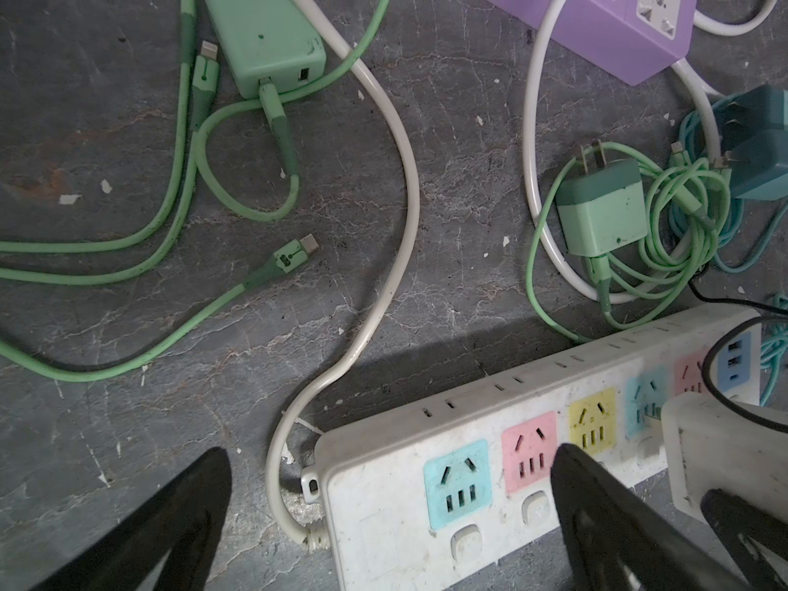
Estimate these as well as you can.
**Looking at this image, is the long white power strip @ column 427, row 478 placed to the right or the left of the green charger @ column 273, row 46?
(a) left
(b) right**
b

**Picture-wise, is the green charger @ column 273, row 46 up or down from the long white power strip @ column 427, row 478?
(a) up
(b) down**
a

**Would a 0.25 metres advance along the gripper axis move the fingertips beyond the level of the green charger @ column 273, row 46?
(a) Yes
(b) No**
a

